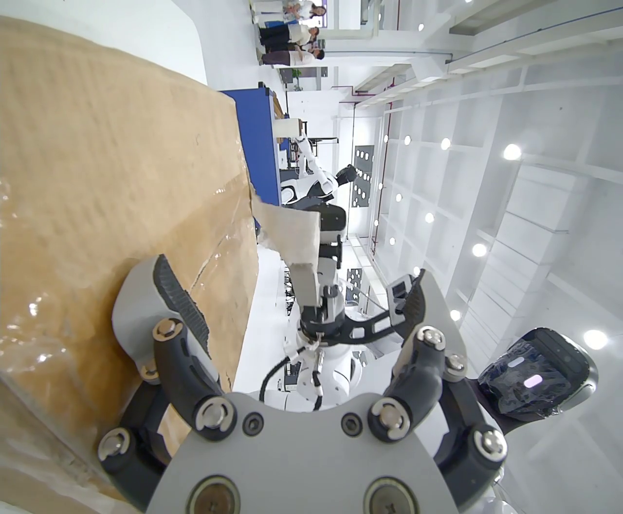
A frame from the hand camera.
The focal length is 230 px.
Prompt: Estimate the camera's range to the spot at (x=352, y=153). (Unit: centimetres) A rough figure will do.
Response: 734

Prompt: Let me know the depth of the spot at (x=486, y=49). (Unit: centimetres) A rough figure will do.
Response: 357

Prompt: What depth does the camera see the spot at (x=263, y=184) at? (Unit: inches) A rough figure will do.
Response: 44

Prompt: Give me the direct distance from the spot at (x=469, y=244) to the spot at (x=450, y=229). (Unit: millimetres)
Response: 558

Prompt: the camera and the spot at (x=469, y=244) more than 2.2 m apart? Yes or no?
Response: yes

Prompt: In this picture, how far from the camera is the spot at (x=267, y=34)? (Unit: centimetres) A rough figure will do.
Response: 439

